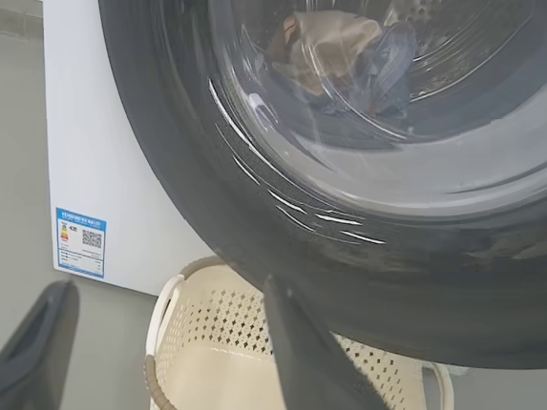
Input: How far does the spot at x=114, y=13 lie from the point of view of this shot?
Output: About 358 mm
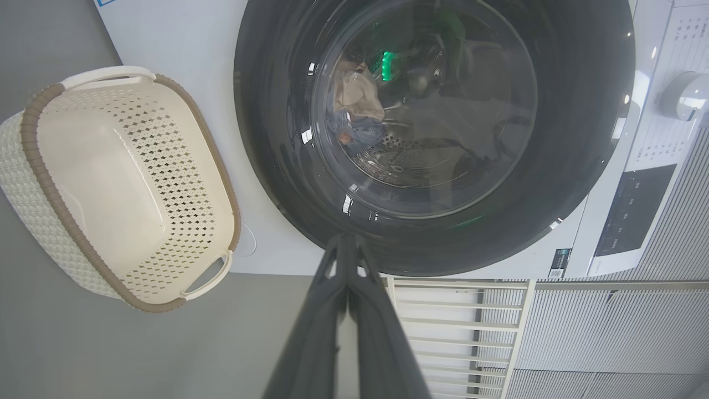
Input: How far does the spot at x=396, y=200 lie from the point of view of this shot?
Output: About 418 mm
